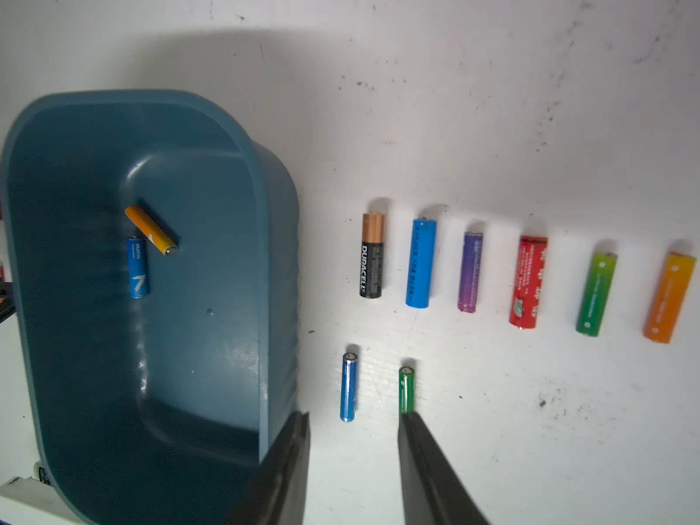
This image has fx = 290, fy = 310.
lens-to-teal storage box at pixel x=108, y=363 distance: 223 mm
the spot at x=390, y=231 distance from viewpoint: 181 mm
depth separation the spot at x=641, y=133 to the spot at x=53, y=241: 39 mm
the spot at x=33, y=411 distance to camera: 182 mm
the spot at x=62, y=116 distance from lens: 157 mm
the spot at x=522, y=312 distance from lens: 162 mm
